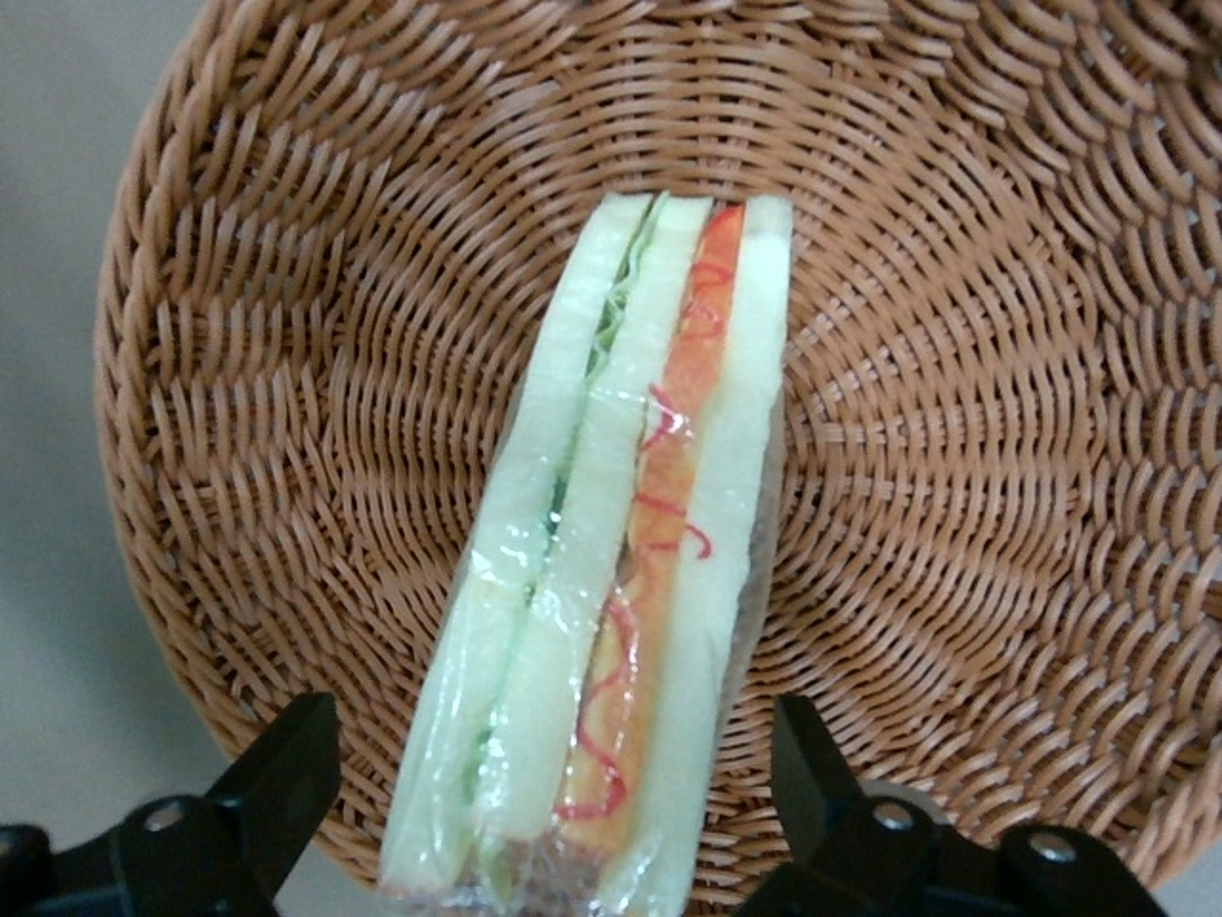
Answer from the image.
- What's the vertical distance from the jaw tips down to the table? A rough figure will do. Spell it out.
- eight centimetres
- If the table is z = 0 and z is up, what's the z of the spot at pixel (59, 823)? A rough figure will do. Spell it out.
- zero centimetres
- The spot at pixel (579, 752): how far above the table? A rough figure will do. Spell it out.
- twelve centimetres
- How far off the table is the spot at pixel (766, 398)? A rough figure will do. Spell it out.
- seven centimetres
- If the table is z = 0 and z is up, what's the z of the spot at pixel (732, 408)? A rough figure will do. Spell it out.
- eight centimetres
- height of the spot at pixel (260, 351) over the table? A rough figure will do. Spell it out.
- three centimetres
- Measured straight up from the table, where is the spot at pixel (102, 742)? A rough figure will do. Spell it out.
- zero centimetres
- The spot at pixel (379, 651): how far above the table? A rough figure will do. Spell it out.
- two centimetres
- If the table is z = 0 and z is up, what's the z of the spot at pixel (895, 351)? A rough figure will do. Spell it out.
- two centimetres
